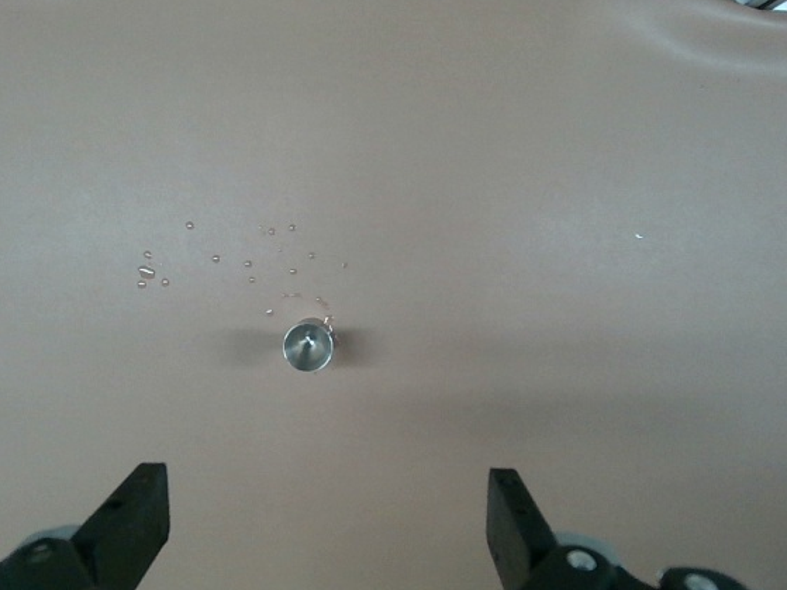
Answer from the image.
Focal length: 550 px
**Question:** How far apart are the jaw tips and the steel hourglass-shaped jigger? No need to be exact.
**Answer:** Approximately 15 inches.

